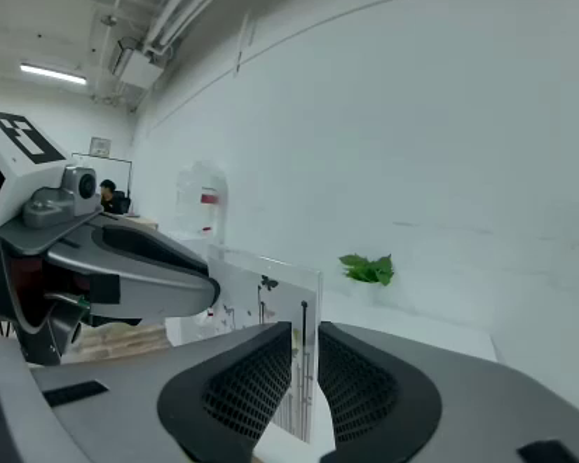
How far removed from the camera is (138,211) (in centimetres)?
304.2

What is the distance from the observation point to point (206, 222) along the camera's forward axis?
4.498ft

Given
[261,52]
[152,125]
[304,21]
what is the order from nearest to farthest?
[304,21] < [261,52] < [152,125]

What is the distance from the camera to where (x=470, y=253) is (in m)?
0.522

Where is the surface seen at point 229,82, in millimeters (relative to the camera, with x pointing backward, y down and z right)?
(-1396, -1129, -489)

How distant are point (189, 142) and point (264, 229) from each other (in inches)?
50.67

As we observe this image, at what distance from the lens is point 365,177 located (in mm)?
751

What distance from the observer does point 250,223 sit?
119.0 cm

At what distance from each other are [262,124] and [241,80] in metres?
0.509

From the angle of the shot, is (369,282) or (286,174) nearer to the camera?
(369,282)

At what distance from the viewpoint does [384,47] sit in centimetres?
65.4

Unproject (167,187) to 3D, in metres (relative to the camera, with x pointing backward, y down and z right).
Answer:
(-2.104, -0.448, -1.303)

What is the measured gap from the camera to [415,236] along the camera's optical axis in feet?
2.091

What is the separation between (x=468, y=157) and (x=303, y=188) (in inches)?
26.10

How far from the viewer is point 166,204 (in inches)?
83.55

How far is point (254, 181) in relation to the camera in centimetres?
116.4

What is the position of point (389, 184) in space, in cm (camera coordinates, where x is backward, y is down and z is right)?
(-69.3, -16.6, 35.3)

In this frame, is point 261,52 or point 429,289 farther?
point 261,52

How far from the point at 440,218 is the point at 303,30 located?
126.1cm

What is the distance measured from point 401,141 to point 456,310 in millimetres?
613

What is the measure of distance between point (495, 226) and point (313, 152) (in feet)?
2.480

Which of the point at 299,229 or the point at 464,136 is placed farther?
the point at 299,229

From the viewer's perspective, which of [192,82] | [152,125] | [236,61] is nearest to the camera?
[236,61]
